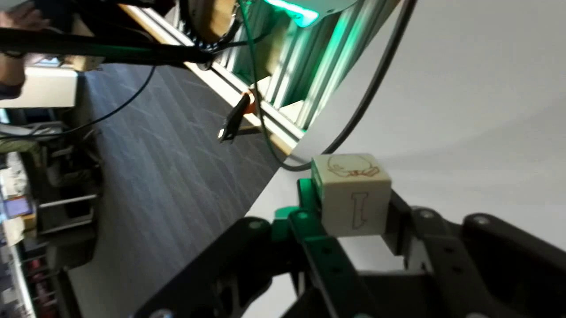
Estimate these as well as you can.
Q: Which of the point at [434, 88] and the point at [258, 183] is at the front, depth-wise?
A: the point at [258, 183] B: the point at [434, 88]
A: B
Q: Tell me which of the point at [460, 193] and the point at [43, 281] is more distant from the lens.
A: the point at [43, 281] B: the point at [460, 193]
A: A
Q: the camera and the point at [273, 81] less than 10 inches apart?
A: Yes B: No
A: B
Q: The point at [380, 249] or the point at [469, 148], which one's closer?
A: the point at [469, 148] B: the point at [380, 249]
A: A
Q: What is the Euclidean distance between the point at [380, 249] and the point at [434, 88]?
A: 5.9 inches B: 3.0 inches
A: A
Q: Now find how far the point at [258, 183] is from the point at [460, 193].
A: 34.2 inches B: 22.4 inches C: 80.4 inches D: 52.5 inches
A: C
